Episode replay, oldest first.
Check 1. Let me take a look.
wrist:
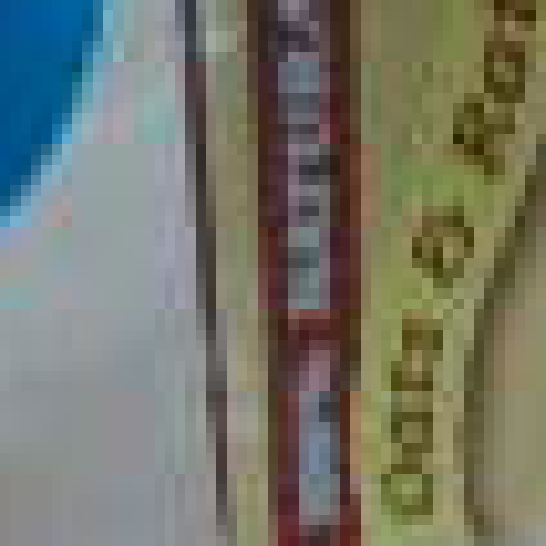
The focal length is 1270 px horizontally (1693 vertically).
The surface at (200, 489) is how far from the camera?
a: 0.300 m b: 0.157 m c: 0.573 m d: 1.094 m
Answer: a
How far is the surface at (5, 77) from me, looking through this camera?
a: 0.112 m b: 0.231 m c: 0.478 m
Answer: b
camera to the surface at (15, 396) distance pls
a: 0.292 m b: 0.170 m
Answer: a
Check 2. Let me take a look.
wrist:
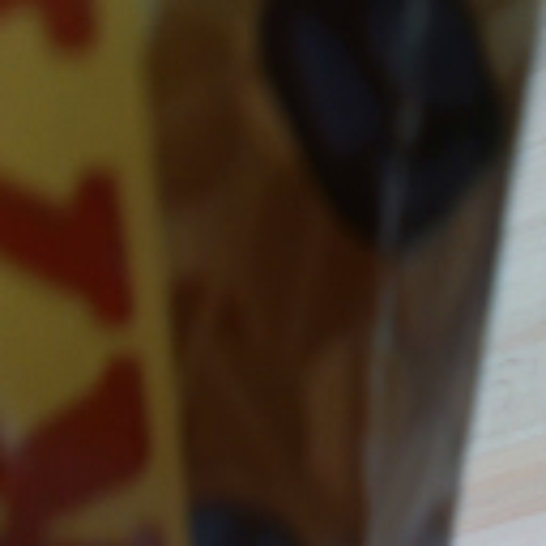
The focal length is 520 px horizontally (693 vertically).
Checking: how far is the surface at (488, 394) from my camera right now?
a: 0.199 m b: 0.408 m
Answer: a
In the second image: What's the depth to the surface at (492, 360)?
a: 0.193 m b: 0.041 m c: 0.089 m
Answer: a
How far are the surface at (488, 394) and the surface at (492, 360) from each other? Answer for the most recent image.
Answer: 0.012 m
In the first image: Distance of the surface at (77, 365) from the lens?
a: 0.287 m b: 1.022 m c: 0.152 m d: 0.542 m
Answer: a
